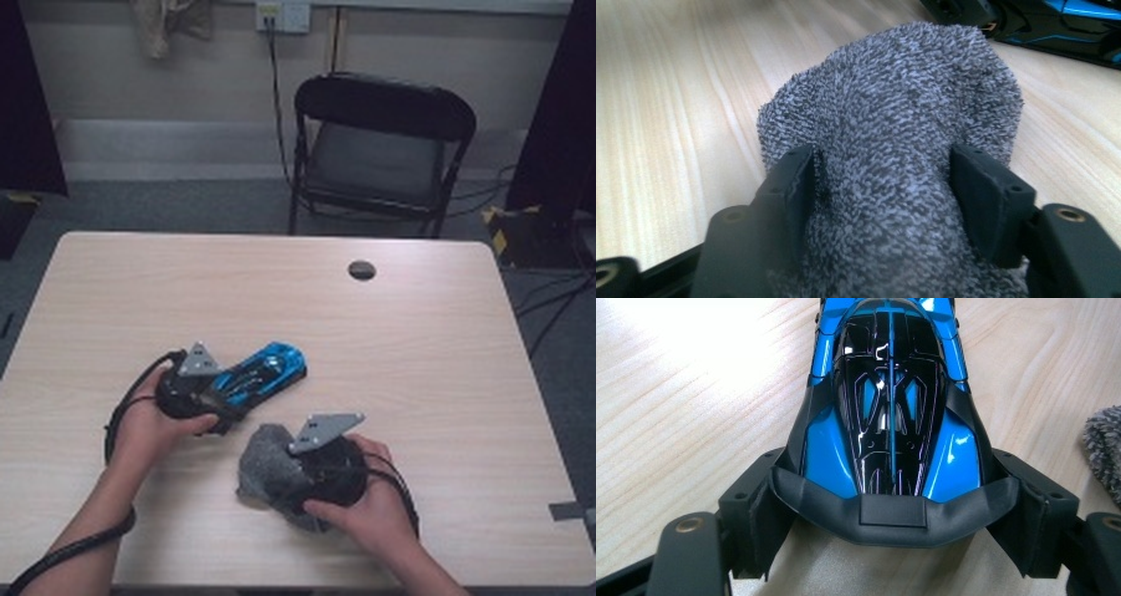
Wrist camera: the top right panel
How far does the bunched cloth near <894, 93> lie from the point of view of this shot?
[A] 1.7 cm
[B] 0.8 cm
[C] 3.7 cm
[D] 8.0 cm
D

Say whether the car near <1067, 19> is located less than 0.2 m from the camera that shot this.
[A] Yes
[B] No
A

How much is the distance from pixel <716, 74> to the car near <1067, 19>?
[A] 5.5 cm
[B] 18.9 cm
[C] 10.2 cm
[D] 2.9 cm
B

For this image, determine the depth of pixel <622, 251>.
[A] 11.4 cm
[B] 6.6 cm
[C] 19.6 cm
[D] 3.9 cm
A

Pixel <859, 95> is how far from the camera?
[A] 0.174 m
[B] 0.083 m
B

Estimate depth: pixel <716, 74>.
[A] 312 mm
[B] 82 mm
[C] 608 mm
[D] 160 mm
D

